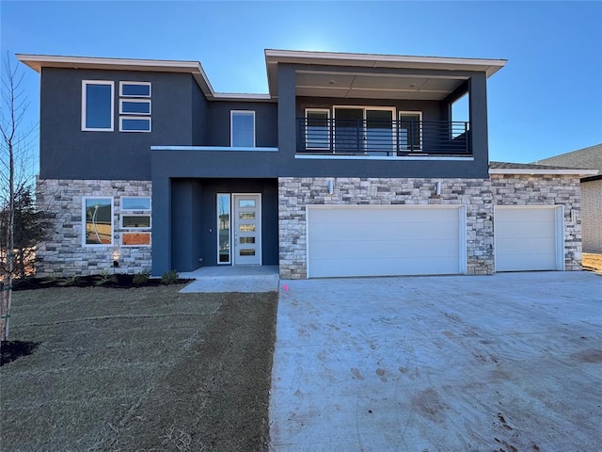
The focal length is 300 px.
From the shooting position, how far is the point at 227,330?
4.55 meters

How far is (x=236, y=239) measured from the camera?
10836 millimetres

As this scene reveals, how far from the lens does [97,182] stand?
9227 mm

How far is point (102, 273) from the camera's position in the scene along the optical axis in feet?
29.5

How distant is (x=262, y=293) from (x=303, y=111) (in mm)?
7452

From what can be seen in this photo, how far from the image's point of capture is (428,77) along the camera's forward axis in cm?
944

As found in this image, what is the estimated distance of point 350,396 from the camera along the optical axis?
2.87 m

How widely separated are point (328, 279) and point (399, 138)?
20.4ft

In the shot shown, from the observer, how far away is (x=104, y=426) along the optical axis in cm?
233

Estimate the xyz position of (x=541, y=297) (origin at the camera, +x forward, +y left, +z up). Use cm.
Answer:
(656, -520, -154)

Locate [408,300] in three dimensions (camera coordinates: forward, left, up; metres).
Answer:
(6.29, -2.23, -1.55)

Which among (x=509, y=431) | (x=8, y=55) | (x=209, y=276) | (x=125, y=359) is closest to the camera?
(x=509, y=431)

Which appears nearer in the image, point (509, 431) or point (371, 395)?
point (509, 431)

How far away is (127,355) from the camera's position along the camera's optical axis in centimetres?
366

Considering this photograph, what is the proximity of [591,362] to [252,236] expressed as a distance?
9.06 meters

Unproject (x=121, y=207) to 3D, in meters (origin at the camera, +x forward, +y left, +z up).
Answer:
(9.20, 5.44, 0.56)

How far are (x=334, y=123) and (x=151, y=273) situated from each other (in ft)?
26.5

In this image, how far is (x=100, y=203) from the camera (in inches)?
364

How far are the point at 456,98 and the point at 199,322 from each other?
36.7 ft

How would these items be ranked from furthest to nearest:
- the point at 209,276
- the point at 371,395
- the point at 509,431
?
1. the point at 209,276
2. the point at 371,395
3. the point at 509,431

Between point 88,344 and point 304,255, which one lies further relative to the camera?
point 304,255

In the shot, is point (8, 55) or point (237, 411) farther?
point (8, 55)

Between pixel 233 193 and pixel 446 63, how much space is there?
25.7 ft
